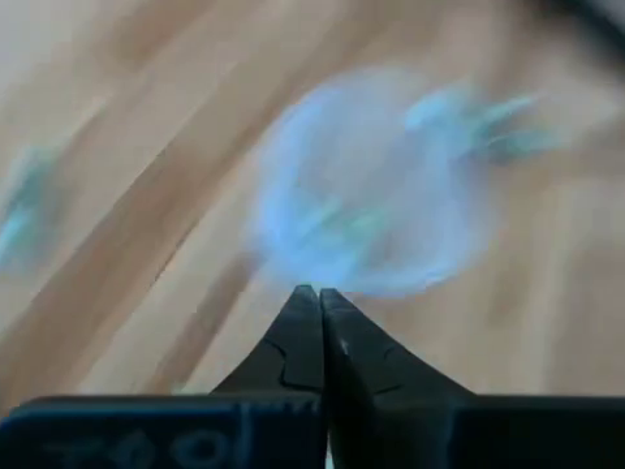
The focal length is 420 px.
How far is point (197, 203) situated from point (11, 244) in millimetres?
102

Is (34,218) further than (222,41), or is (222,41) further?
(222,41)

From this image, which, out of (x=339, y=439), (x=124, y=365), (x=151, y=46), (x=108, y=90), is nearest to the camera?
(x=339, y=439)

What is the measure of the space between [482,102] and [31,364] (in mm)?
403

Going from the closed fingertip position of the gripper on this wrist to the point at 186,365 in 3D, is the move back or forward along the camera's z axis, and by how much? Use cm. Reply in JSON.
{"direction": "forward", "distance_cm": 11.2}

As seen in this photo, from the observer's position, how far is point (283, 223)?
0.276m

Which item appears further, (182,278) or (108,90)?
(108,90)

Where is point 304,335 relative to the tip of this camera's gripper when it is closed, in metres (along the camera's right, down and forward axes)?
(-0.004, -0.001, -0.031)

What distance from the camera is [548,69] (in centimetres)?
46.5

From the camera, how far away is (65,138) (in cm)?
24.0

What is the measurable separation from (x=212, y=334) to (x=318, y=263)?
0.081 meters

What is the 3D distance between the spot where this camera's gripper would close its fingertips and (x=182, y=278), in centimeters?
14.9

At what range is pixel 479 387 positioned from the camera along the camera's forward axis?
0.945 feet

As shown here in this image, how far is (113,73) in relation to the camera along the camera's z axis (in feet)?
0.875

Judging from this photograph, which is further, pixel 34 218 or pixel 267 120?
pixel 267 120

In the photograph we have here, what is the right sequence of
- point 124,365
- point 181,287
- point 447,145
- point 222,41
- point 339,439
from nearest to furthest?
point 339,439
point 124,365
point 181,287
point 222,41
point 447,145

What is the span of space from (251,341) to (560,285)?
261mm

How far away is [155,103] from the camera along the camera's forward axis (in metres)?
0.271

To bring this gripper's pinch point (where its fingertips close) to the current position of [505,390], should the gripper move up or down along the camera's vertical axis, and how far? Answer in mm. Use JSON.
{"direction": "down", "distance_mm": 86}

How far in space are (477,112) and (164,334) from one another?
328 mm

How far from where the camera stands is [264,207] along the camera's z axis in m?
0.275

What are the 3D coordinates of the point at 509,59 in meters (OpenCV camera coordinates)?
(0.200, -0.179, 0.445)

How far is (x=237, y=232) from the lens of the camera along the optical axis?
26.1 cm

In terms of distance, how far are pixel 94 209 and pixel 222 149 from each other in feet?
0.293

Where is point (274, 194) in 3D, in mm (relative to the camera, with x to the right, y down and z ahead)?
(-26, -26, 280)

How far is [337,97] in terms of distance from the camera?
1.096 feet

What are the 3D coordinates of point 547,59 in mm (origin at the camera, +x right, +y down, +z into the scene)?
(252, -189, 471)
